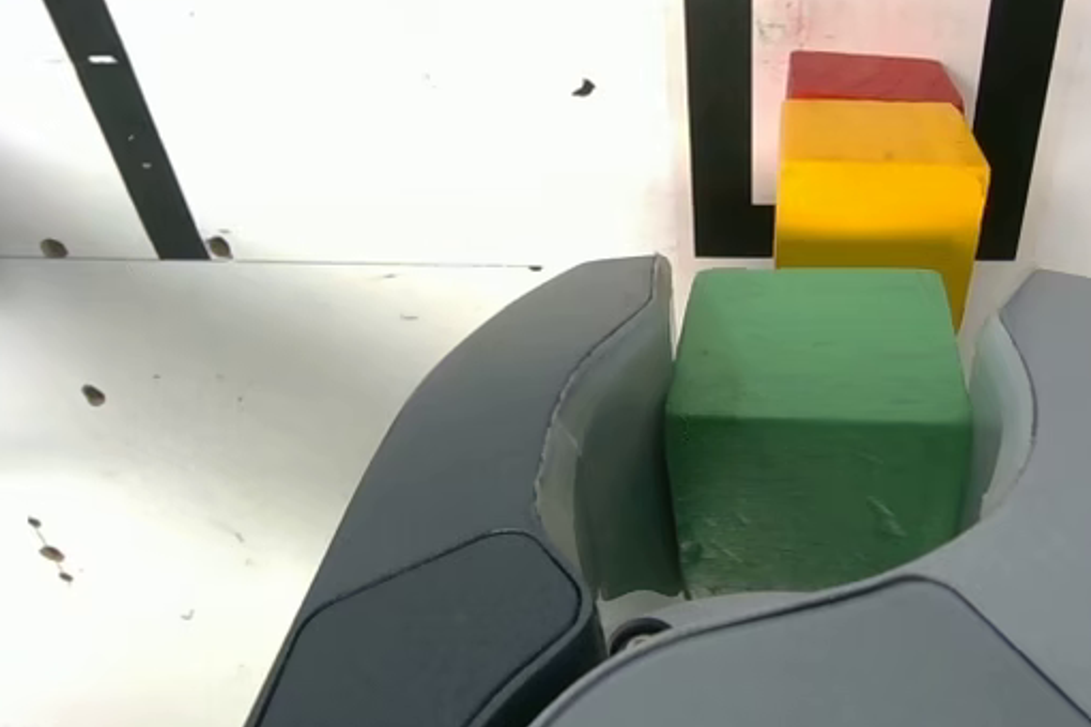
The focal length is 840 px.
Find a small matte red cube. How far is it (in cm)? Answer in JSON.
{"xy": [818, 75], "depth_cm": 21.1}
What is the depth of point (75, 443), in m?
0.349
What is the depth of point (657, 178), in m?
0.252
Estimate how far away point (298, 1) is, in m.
0.236
